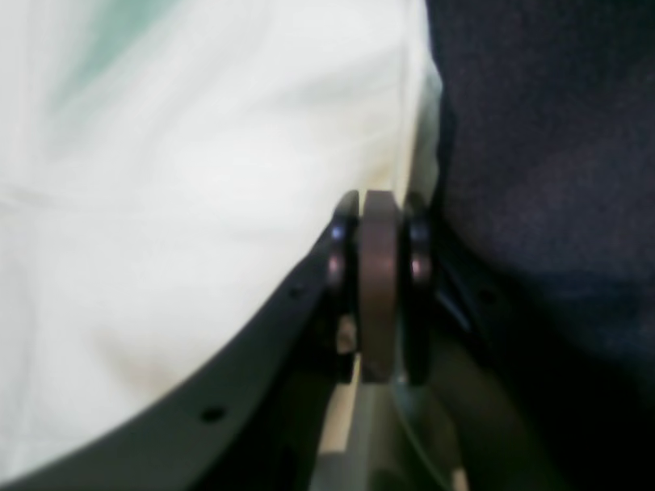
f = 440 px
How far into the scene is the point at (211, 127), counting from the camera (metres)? I'd say 0.15 metres.
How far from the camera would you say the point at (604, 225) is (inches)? Maybe 4 inches.
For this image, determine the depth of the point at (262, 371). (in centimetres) Maybe 7 centimetres.
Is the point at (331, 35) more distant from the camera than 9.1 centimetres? yes
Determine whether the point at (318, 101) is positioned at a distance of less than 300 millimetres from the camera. yes
